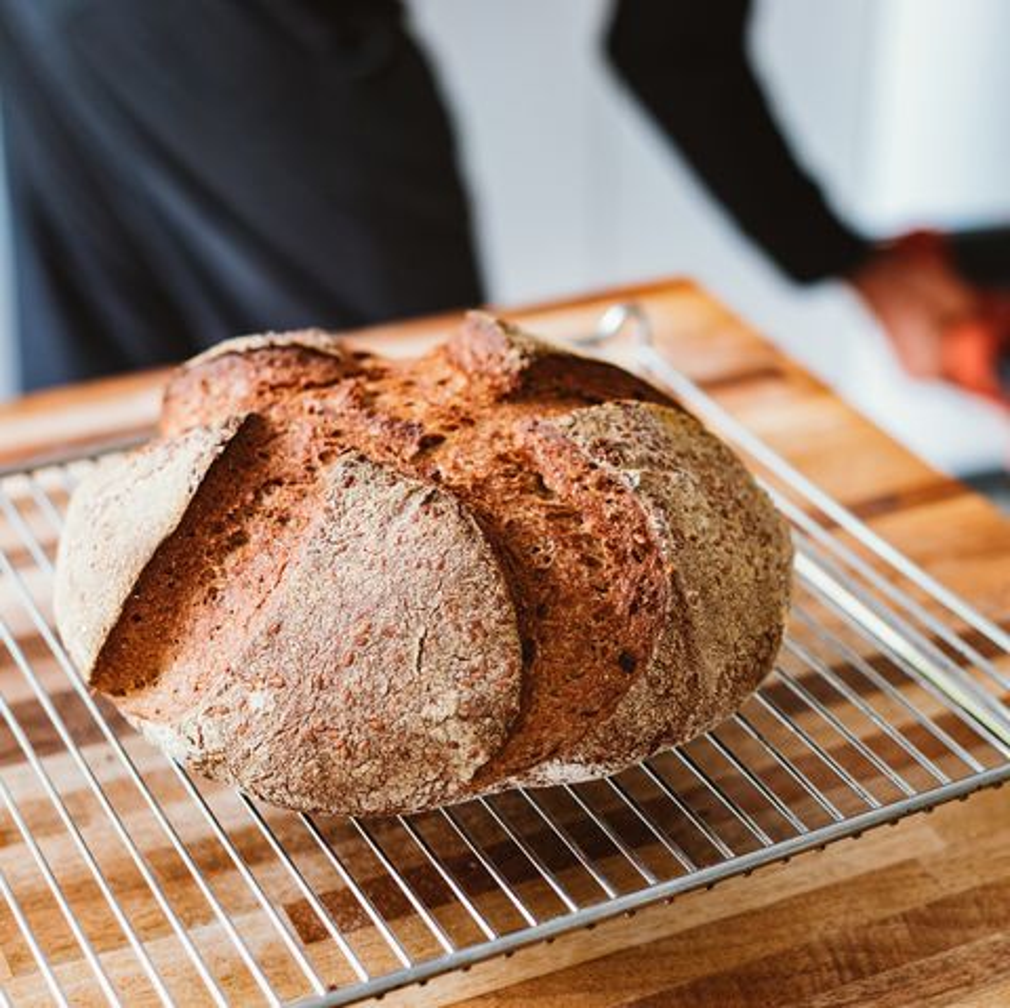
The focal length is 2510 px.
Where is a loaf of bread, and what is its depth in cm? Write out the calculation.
Pixel: (421, 573)
Opposite edges: (62, 573), (788, 567)
Size in pixels = √((788 - 62)² + (573 - 567)²) = 726 px
Physical size ≈ 22.0 cm
Depth = focal length × physical size / size in pixels = 2510 × 22.0 / 726 = 76.1 cm
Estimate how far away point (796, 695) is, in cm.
82.9
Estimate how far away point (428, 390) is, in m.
0.824
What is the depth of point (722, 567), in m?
0.770
